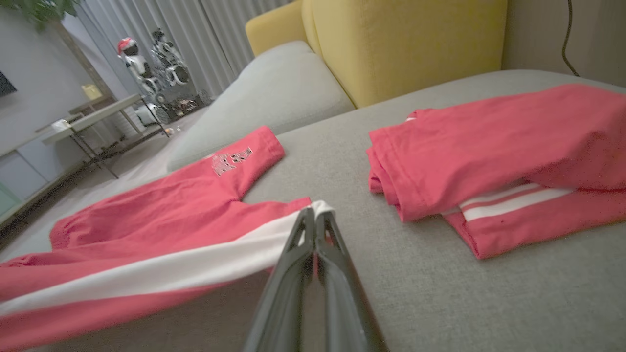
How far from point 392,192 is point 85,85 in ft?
12.649

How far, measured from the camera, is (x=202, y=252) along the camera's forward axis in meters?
0.151

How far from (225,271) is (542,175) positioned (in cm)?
21.2

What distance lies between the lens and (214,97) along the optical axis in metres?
3.455

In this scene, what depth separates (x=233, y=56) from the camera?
10.636 feet

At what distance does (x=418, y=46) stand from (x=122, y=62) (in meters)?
4.146

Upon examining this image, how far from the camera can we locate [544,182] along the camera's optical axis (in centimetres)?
15.5

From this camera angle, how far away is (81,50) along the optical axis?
8.559 ft

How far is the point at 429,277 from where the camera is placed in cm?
15.7

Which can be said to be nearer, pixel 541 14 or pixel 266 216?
pixel 266 216

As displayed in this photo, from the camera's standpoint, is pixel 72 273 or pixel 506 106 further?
pixel 506 106

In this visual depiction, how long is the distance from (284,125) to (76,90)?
133.64 inches

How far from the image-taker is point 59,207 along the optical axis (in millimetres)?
1781

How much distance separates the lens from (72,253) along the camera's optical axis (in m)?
0.213

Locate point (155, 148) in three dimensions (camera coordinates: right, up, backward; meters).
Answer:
(-1.463, 0.436, -2.199)

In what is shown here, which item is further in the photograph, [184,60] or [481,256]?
[184,60]

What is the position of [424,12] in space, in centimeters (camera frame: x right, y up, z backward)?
(20.6, 34.3, -44.0)

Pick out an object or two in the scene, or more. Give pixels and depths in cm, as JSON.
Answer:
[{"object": "yellow upholstered backrest", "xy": [406, 43], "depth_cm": 47.2}]
